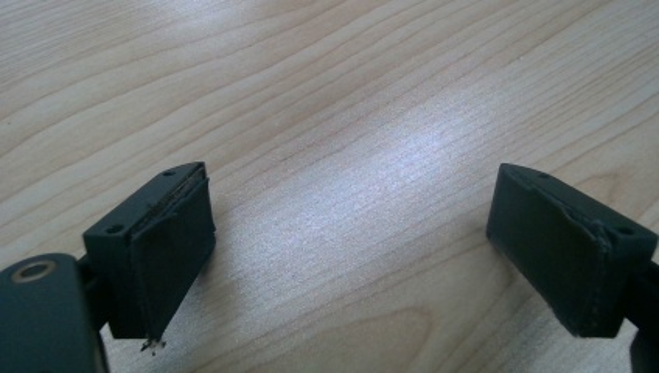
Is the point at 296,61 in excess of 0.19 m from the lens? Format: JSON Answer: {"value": false}
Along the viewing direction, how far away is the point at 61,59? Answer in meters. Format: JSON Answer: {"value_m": 0.130}
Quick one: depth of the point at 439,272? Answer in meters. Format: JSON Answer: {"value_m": 0.102}
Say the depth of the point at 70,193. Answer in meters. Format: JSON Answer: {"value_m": 0.108}
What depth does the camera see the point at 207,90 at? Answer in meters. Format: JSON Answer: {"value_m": 0.125}
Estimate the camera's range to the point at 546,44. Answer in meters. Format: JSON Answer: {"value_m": 0.138}
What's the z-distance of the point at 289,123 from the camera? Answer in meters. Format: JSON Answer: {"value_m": 0.120}
